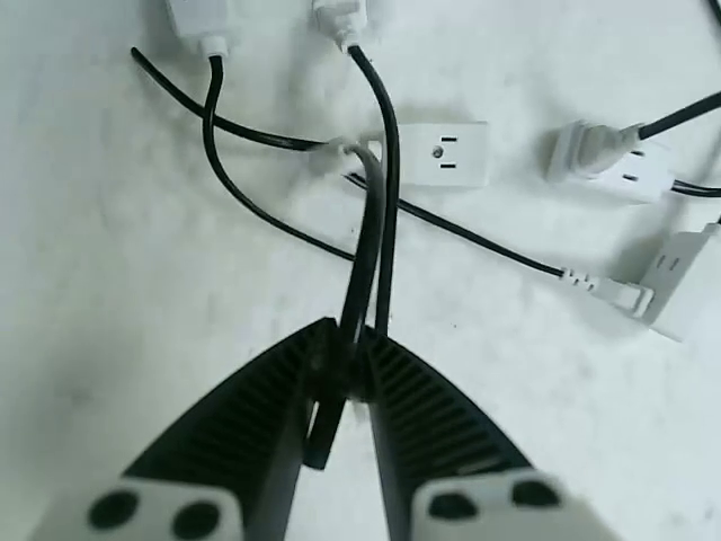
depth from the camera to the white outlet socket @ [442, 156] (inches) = 8.8
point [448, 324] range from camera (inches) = 9.7
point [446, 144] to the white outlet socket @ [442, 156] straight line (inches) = 0.2
